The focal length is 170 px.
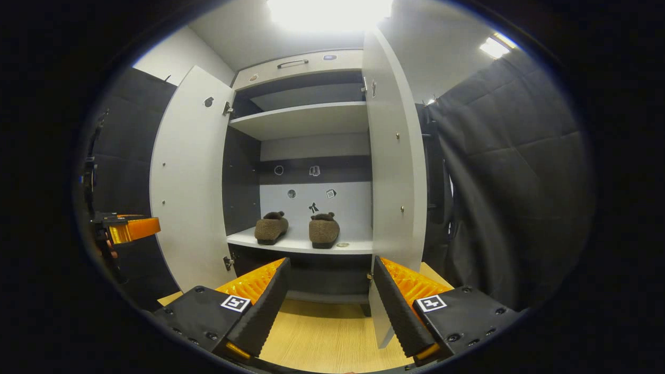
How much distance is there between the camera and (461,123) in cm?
79.4

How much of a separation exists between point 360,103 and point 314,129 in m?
0.25

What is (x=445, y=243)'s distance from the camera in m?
0.99

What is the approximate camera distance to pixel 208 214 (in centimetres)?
39.1

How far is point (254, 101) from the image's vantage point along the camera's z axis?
0.59 meters

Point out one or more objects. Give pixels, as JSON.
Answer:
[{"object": "ceiling light", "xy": [330, 8]}]

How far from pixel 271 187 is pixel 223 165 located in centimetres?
27.5

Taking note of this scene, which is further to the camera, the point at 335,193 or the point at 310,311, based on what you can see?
the point at 335,193

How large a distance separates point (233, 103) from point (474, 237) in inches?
56.02

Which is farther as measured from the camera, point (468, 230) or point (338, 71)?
point (468, 230)

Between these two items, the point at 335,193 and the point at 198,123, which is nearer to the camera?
the point at 198,123

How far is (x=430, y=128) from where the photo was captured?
45.71 inches

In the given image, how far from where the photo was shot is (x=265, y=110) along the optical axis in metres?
0.69

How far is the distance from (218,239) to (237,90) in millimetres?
606

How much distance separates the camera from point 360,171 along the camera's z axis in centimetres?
68.1

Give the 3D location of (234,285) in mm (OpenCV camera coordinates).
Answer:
(-67, 76, 81)

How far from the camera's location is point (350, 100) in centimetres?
63.8

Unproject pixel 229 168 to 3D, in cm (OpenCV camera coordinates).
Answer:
(-35.9, -7.4, 50.6)
